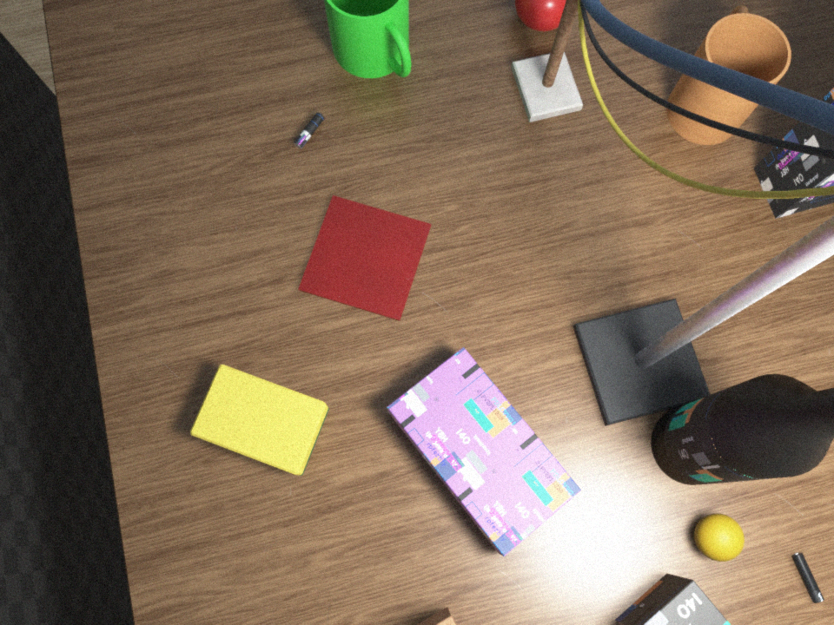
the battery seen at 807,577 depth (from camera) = 68.9 centimeters
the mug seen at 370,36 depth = 75.9 centimeters
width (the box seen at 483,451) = 9.3 centimeters
